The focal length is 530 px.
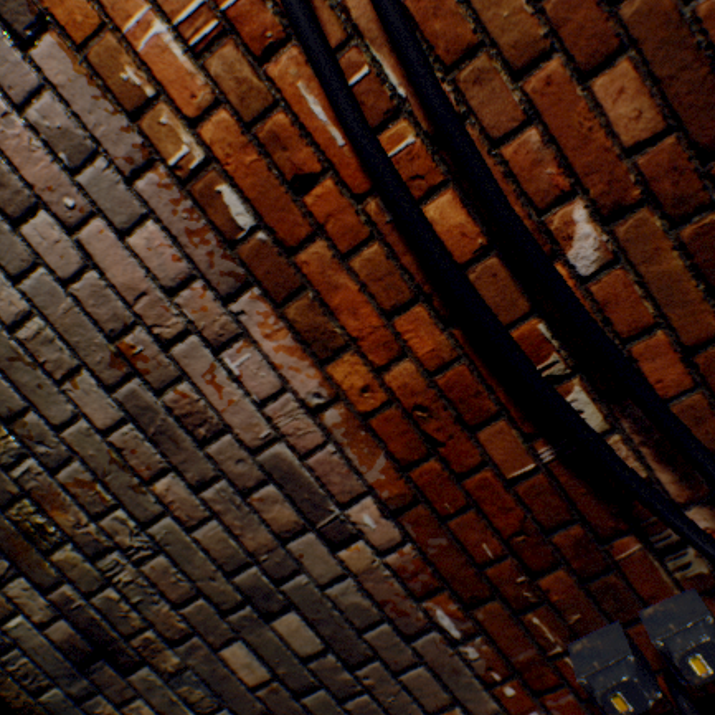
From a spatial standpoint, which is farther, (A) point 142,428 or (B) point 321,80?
(A) point 142,428

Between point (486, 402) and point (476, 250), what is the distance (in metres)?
0.33

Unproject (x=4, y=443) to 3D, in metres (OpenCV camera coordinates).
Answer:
(-0.85, 0.20, 1.42)

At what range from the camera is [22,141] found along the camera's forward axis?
117 cm

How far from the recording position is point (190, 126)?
3.56 feet

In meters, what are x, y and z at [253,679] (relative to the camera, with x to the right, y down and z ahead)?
(-0.27, 0.86, 1.51)

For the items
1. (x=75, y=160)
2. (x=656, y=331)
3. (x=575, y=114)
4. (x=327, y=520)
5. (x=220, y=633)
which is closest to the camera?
(x=575, y=114)

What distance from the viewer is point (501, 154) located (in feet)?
3.14

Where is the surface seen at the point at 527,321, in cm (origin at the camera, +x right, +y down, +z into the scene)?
(35, -8, 105)

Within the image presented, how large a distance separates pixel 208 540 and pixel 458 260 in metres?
0.93

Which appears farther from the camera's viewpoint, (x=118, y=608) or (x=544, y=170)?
(x=118, y=608)

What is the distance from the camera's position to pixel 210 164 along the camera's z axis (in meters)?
1.10

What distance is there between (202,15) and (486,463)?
1074 mm

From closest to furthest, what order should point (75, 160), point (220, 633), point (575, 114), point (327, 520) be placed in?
point (575, 114)
point (75, 160)
point (327, 520)
point (220, 633)

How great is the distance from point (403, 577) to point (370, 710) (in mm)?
441

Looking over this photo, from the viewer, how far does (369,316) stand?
1.13 m

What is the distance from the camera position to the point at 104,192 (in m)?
1.17

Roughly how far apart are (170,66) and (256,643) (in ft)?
4.55

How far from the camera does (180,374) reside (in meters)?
1.27

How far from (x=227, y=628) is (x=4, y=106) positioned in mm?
1323

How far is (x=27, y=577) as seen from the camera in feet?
5.02

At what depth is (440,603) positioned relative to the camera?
133 cm
